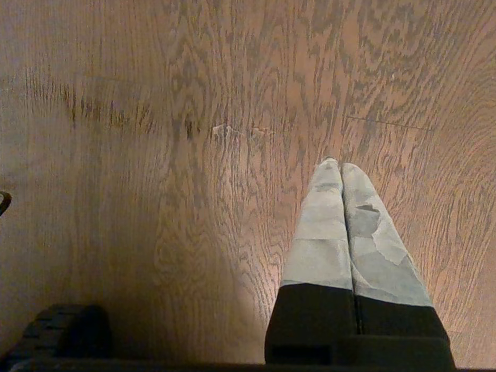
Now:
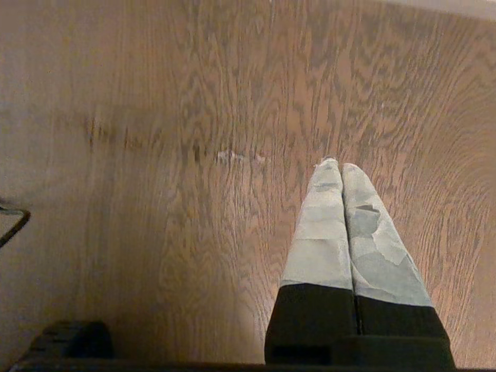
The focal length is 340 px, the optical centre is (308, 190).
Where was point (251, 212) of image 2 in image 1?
[250, 192]
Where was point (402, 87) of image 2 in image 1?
[415, 56]
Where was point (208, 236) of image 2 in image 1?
[204, 218]
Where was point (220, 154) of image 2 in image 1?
[214, 130]
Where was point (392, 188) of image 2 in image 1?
[400, 167]
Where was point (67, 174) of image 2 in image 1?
[50, 152]
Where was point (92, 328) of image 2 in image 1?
[87, 312]
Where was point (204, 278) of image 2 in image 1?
[202, 260]
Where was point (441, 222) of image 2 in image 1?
[452, 203]
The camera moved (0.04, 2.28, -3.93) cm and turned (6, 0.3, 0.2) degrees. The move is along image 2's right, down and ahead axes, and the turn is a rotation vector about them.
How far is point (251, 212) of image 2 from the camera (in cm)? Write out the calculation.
Match in image 1: (250, 192)
Lens distortion: small
With the camera's turn undone = (250, 192) rotated by (-6, -0.3, -0.2) degrees = (248, 228)
Shift in y = 228 − 212 = 16 px
Pixels from centre = 228 − 190 = 38 px
Depth = (focal length × move down − pixels from centre × move ahead) / shift = (340 × 2.28 − 38 × (-3.93)) / 16 = (775.2 − (-149.34)) / 16 = 924.54 / 16 = 57.8 cm
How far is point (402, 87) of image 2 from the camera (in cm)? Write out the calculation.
Match in image 1: (415, 56)
Lens distortion: small
With the camera's turn undone = (415, 56) rotated by (-6, -0.3, -0.2) degrees = (409, 95)
Shift in y = 95 − 87 = 8 px, too small to triangulate
Depth ≈ 54.8 cm
